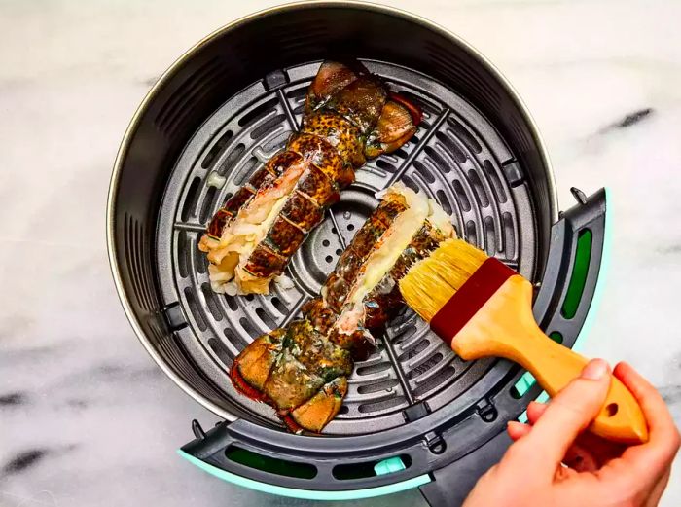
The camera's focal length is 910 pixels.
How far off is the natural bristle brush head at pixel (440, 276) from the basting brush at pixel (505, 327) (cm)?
Close to 6.6cm.
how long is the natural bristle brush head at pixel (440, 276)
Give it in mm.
That's around 57mm.
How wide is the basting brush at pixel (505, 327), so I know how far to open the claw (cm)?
About 5.6cm across.
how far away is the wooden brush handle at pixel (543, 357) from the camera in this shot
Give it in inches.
Depth: 20.7in.
